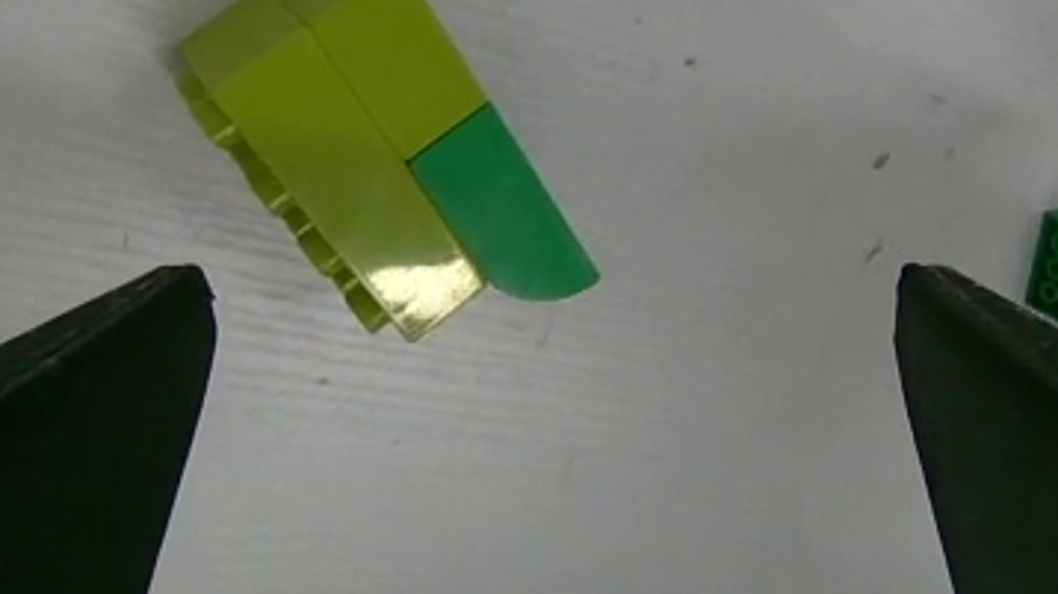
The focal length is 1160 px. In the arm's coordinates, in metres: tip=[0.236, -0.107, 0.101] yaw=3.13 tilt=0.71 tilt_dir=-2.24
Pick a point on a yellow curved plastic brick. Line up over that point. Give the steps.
Yellow curved plastic brick: pixel (264, 90)
Going straight down, the gripper lands at: (387, 149)
Gap right in the image ≈ -0.020 m
Gap up in the image ≈ 0.014 m
Image right, in the arm's axes = (cos(yaw), sin(yaw)) = (cos(3.13), sin(3.13)) = (-1.000, 0.012)
Image up, in the arm's axes = (-sin(yaw), cos(yaw)) = (-0.012, -1.000)
Move = gap right × image right + gap up × image up = -0.020 × (-1.000, 0.012) + 0.014 × (-0.012, -1.000) = (0.020, -0.014) m
New position = tip + move = (0.236, -0.107) + (0.020, -0.014) = (0.256, -0.121) m
Length of the move = √(0.020² + (-0.014)²) = 0.024 m
Lined up before moving (within 0.02 m)? 0.024 ≥ 0.02, so no
